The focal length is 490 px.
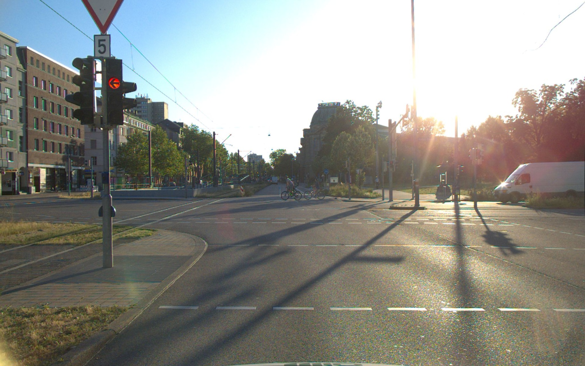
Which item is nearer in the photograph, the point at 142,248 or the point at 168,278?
the point at 168,278

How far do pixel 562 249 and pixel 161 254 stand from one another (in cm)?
935

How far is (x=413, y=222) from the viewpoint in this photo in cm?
1809

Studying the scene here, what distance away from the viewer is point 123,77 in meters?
8.44

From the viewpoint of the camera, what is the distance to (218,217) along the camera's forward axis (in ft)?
68.6

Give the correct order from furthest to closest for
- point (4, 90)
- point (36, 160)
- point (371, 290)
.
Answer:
1. point (36, 160)
2. point (4, 90)
3. point (371, 290)

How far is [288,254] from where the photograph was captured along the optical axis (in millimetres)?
10306

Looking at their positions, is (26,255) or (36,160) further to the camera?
(36,160)

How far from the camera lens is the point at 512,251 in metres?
11.1

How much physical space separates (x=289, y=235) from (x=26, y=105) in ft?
238

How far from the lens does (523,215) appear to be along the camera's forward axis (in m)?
21.6

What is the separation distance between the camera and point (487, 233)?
14.8m

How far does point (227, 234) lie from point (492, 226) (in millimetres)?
9403

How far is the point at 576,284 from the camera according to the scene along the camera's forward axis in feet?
24.8

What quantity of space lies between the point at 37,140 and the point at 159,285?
258 feet

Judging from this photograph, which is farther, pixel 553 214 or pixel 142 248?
pixel 553 214

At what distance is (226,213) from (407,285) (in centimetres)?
1591

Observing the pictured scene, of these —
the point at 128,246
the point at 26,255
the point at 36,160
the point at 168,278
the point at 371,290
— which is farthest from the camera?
the point at 36,160

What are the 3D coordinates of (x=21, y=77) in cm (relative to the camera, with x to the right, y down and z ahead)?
(-4033, -1424, 7193)

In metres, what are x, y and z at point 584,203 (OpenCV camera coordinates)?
(15.76, 1.25, 27.02)

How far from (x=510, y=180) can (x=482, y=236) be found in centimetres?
2418

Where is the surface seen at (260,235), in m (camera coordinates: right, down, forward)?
(-1.02, 1.48, 13.75)

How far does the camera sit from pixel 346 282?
7426mm
